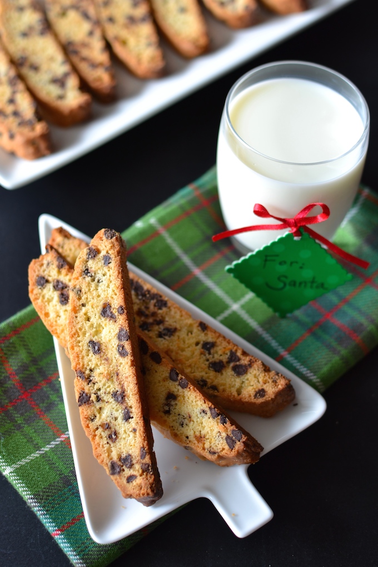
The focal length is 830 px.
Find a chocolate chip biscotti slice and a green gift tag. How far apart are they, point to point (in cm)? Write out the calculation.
Chocolate chip biscotti slice: at (110, 369), depth ≈ 40.2 cm
Green gift tag: at (289, 272), depth ≈ 45.1 cm
Difference in the image plane ≈ 10.4 cm
Depth difference = 45.1 − 40.2 = 4.9 cm
Total distance = √(difference in the image plane² + depth difference²) = √(10.4² + 4.9²) = 11.5 cm
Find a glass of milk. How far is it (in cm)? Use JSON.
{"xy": [289, 148], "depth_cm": 43.5}
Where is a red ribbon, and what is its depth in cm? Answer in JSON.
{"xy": [295, 229], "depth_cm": 43.2}
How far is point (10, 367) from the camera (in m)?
0.446
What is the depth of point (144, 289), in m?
0.449
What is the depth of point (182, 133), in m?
0.563
